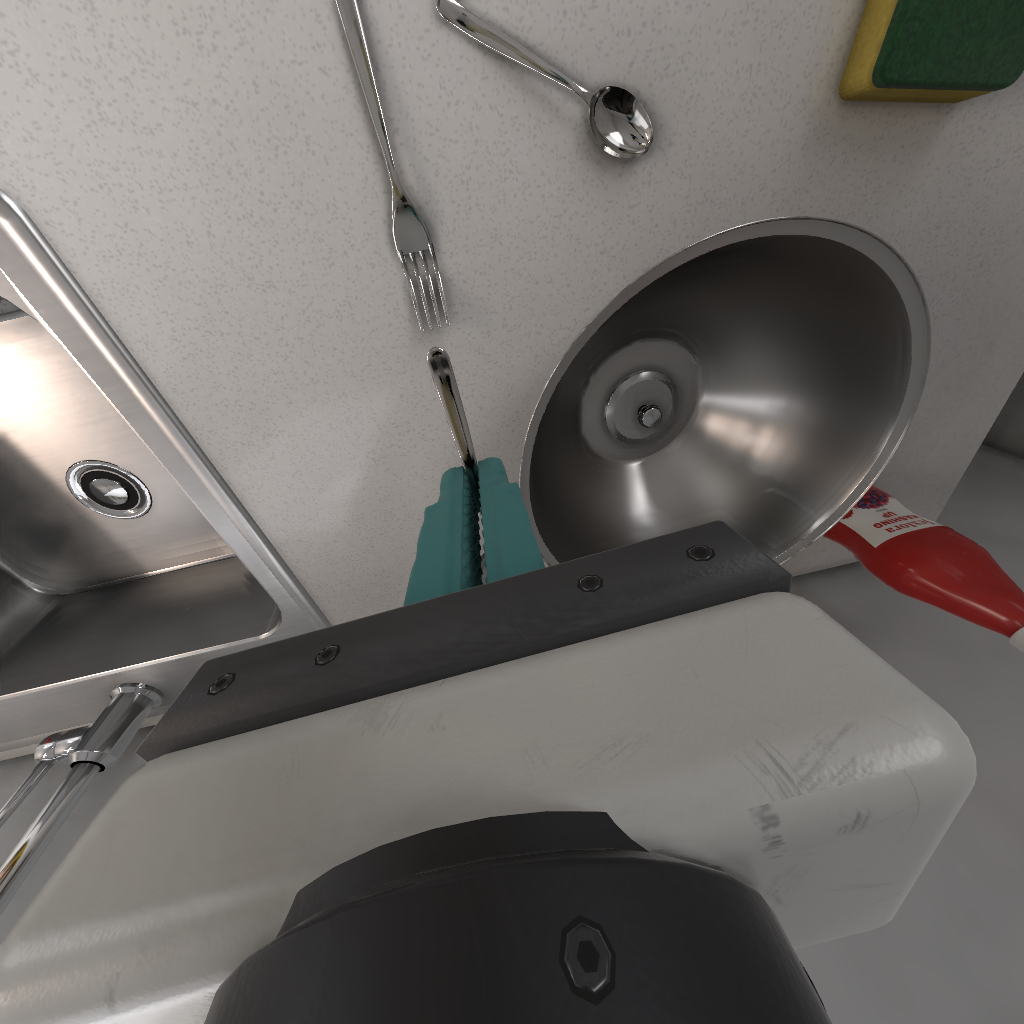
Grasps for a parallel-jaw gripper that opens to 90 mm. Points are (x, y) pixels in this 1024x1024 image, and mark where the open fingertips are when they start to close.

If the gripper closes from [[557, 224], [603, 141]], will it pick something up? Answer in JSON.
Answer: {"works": false, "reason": "slips"}

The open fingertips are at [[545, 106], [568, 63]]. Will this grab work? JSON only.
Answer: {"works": true}

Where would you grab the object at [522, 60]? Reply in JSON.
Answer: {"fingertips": [[555, 121], [579, 61]]}

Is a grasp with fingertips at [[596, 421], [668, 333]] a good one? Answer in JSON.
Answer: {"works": false, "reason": "slips"}

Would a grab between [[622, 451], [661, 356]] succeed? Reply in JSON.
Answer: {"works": true}

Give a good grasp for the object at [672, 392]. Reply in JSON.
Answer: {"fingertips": [[607, 447], [676, 366]]}

